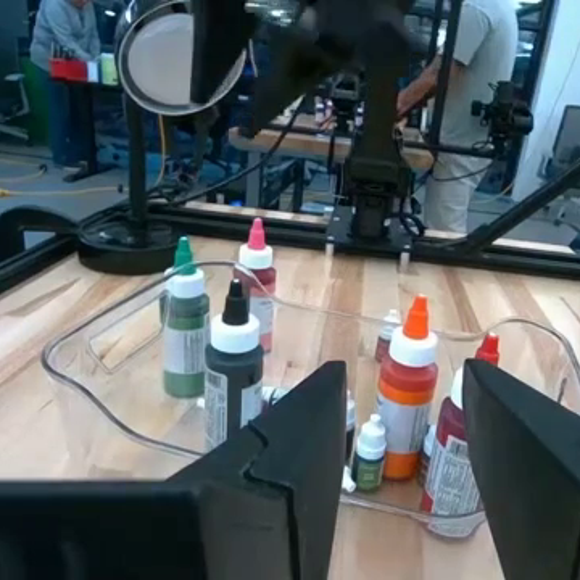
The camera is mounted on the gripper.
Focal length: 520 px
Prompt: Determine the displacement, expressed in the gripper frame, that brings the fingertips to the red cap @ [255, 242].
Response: left by 4.0 inches, down by 2.0 inches, forward by 13.0 inches

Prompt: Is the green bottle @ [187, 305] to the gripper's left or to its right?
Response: left

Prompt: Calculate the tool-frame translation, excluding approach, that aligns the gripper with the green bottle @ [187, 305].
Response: left by 5.2 inches, down by 3.0 inches

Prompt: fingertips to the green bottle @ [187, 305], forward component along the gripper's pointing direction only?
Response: approximately 9.6 inches

